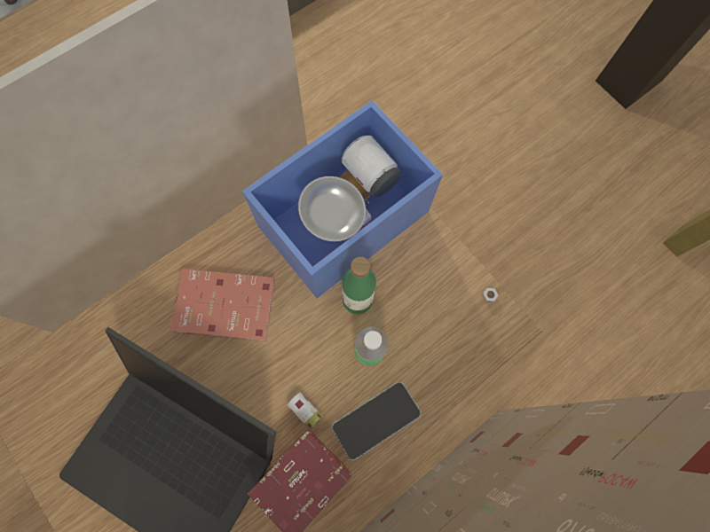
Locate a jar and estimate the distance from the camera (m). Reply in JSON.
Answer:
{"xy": [371, 166], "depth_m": 0.966}

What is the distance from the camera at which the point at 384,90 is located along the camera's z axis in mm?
2078

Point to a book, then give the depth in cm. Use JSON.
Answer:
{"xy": [223, 305], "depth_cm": 100.9}

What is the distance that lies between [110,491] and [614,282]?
5.542 ft

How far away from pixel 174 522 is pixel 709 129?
228.5 cm

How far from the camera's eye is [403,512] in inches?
55.65

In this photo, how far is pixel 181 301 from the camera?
101.0 cm

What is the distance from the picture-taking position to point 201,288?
1018 millimetres

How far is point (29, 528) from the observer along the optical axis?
5.233ft

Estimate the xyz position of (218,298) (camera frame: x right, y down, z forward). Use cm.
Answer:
(-26.6, 6.3, 101.3)

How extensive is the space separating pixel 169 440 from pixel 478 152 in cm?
153.7

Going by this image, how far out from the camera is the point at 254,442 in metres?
0.868

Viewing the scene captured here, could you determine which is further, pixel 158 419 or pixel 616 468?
pixel 158 419

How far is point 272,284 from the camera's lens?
1.023m

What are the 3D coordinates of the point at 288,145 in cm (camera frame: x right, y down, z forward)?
(-20.0, -36.4, 157.0)

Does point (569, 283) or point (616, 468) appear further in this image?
point (569, 283)

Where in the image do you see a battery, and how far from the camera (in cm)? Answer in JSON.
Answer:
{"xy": [304, 410], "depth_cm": 94.2}

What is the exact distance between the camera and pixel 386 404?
0.972 metres

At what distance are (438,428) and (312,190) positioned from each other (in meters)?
1.068

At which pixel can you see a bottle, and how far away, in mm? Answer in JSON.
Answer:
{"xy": [358, 286], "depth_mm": 870}
